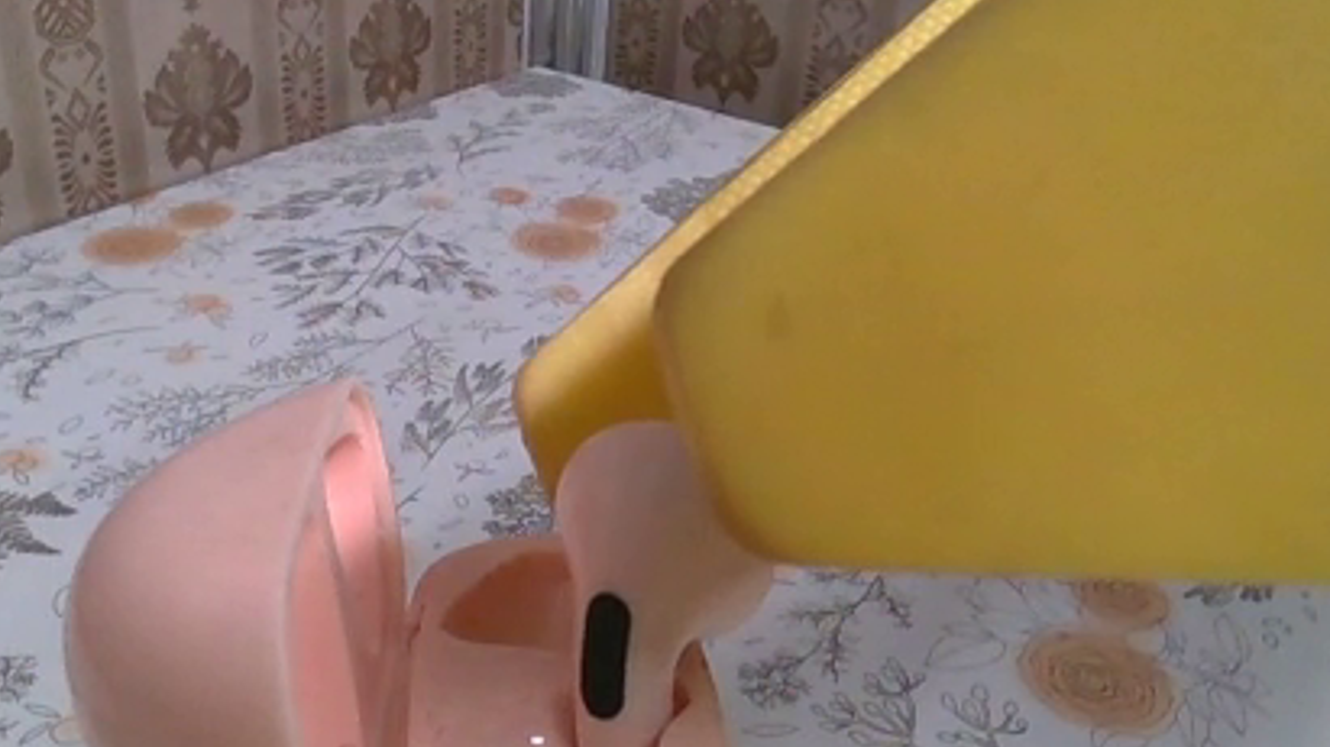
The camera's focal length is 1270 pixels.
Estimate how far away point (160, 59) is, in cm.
61.2
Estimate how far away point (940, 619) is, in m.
0.35
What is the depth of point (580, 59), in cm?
83.3
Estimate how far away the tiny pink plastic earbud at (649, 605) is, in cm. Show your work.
Actual size: about 1.2 cm
Edges: (576, 613), (766, 594)
Size in the image = sqrt((766 - 576)^2 + (613 - 594)^2) = 191 px
Distance from the camera = focal length * actual size / size in the image = 1270 * 1.2 / 191 = 8.0 cm
